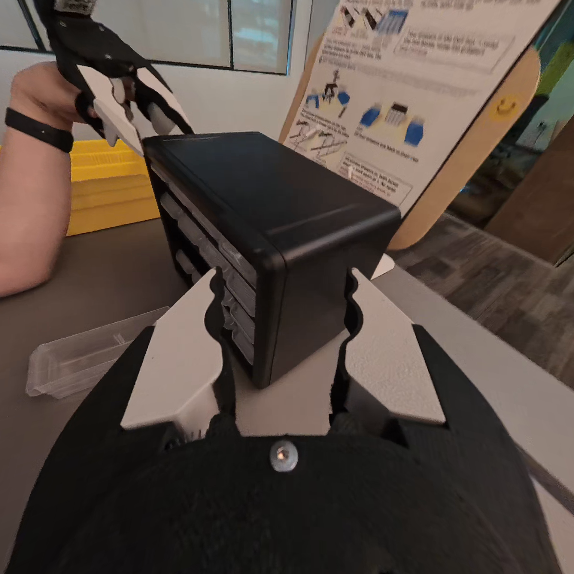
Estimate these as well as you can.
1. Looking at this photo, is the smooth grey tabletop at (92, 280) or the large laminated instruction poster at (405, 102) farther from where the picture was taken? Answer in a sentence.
The smooth grey tabletop is deeper.
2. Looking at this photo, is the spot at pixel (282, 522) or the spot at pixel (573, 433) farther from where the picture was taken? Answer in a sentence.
The spot at pixel (573, 433) is deeper.
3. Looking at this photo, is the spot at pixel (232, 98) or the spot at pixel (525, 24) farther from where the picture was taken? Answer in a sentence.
The spot at pixel (232, 98) is deeper.
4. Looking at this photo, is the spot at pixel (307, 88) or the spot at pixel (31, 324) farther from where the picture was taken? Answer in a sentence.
The spot at pixel (307, 88) is deeper.
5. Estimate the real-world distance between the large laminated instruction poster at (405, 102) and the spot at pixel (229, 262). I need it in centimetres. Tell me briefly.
Somewhere around 30.3 cm.
